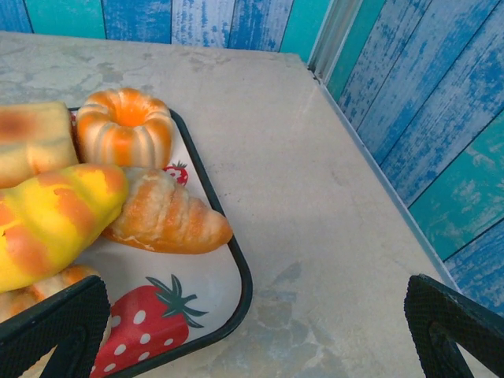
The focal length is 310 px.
State the distance between the gripper fingertips and the croissant located at (167, 218). In centimeters, please.

14.3

Please find the distance between the yellow twist located at (50, 223) and the gripper's fingertips. In centimeters, please.

13.4

